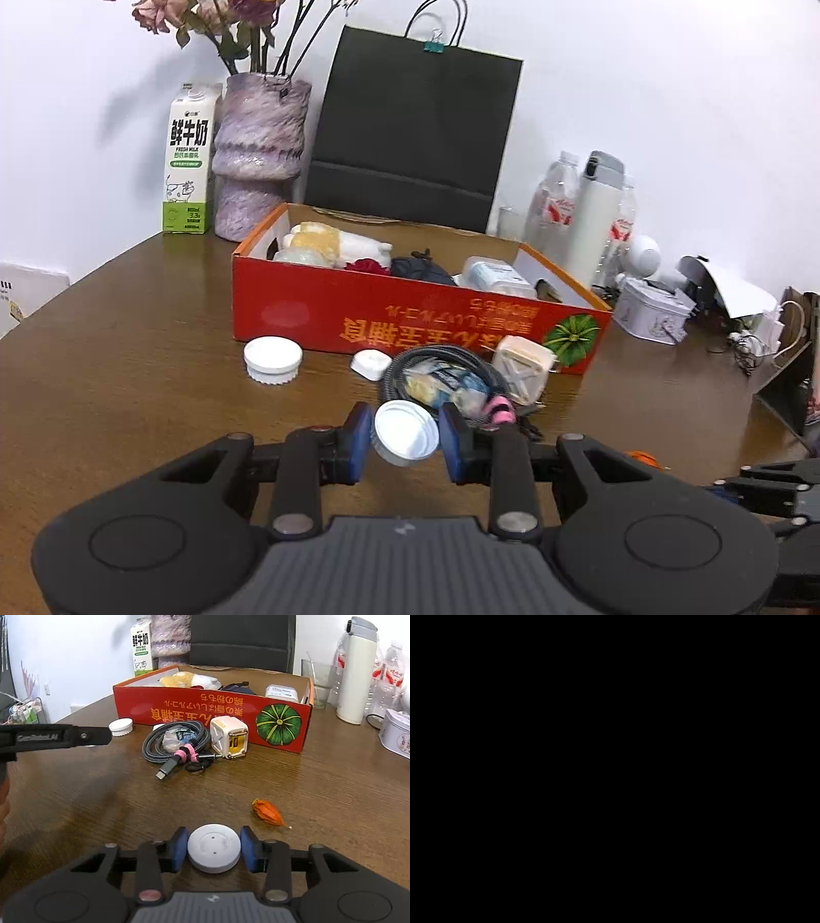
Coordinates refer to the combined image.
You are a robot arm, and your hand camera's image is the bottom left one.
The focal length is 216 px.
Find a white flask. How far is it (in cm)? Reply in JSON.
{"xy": [356, 673], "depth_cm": 31.2}
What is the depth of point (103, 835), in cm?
17.0
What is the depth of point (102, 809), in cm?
19.5
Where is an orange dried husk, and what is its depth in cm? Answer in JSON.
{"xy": [266, 812], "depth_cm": 17.6}
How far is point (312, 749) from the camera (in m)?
0.28
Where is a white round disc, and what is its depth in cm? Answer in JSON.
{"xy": [214, 848], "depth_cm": 13.5}
